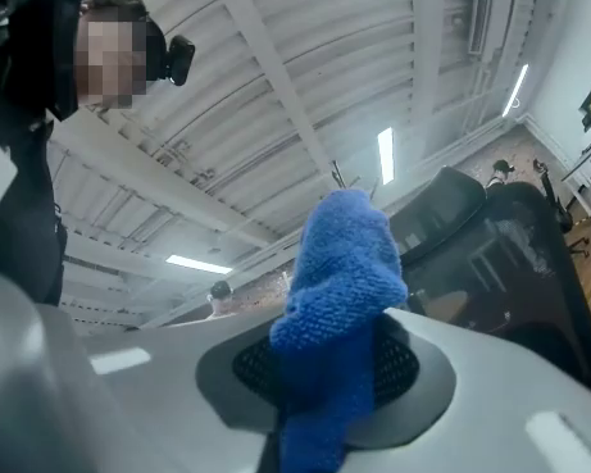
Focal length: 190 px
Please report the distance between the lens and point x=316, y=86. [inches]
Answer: approximately 61.2in
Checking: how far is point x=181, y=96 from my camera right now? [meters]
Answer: approximately 1.304m
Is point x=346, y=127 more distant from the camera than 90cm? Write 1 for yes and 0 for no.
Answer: 1
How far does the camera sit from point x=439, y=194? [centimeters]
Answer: approximately 38.5cm
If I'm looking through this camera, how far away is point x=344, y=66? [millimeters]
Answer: approximately 1401mm
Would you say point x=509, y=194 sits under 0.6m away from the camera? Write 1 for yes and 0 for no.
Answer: 1
